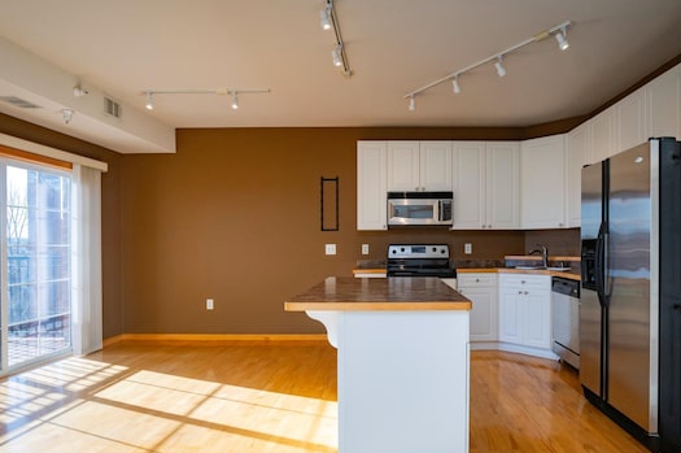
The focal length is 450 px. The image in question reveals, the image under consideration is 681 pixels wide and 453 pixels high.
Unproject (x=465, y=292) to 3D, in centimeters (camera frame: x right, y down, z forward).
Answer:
(129, 69, 471)

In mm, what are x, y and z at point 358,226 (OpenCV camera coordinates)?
(204, 0, 5081)

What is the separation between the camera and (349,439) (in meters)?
2.14

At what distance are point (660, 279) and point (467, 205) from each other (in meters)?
2.66

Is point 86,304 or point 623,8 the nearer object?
point 623,8

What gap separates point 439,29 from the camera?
2.79 metres

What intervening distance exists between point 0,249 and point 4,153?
0.80 metres

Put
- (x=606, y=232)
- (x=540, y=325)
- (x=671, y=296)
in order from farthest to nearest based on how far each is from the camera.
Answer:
(x=540, y=325) → (x=606, y=232) → (x=671, y=296)

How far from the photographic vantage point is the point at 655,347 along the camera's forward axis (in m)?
2.44

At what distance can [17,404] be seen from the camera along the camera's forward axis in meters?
3.19

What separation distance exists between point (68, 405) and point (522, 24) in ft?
12.8

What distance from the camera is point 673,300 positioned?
2.44 m

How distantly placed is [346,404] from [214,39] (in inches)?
92.6

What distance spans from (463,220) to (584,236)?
1.86m

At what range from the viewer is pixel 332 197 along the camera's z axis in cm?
528

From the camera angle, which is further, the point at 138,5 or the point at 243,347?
the point at 243,347

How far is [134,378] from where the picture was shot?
383 cm

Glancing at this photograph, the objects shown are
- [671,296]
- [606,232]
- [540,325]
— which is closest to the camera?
[671,296]

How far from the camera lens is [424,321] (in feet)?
7.06

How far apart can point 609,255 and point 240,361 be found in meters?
3.24

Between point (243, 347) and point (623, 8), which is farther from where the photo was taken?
point (243, 347)

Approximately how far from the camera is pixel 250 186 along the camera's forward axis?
17.5 feet

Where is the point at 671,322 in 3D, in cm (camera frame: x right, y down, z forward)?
(178, 52, 243)
